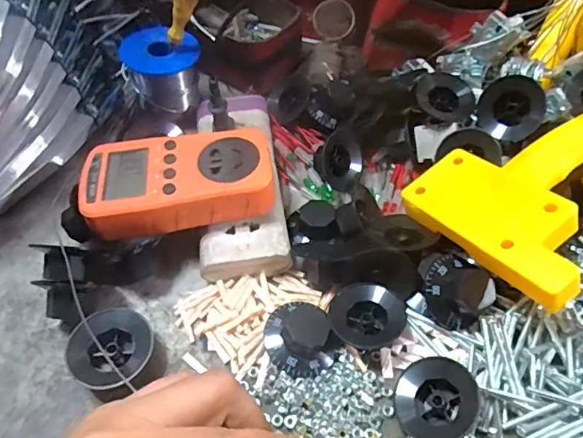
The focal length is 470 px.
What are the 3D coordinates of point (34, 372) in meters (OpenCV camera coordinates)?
(-0.158, 0.094, 0.287)

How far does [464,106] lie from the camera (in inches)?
15.03

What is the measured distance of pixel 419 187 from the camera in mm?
338

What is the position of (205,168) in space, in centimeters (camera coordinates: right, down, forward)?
(-5.9, -3.4, 31.7)

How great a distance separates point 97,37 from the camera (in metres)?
0.408

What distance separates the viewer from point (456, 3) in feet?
1.541

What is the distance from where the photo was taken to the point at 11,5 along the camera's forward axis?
31.4 cm

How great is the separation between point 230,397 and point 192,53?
1.027 feet

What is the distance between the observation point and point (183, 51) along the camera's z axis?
1.310ft

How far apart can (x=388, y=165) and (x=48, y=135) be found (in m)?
0.281

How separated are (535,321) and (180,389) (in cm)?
23.0

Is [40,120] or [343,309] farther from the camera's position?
[40,120]

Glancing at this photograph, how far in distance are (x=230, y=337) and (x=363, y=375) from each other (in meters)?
0.087

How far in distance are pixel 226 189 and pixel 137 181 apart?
0.065 meters

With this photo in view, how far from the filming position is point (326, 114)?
41.5 centimetres

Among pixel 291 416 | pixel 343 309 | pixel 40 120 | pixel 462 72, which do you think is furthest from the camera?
pixel 462 72

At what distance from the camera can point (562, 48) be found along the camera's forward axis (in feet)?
1.227

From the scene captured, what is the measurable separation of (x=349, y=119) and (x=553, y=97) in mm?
160

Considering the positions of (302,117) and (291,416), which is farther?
(302,117)

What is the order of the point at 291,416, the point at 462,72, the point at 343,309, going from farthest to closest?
the point at 462,72, the point at 343,309, the point at 291,416

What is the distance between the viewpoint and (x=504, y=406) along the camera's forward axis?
28.7 centimetres

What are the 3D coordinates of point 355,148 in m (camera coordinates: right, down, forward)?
(0.053, -0.058, 0.388)

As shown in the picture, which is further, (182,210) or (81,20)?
(81,20)
